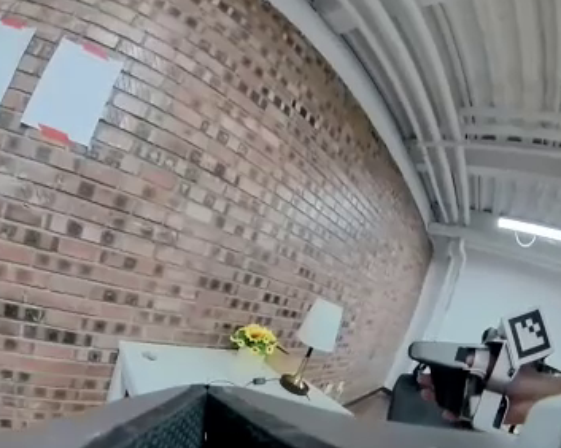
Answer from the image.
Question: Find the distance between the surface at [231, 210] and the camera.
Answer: 94.8 cm or so.

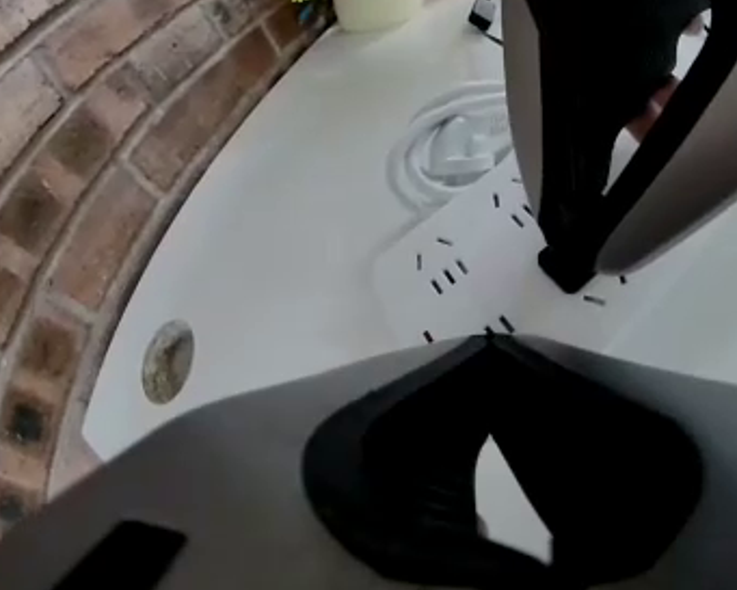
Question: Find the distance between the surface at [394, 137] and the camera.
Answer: 22.8 cm or so.

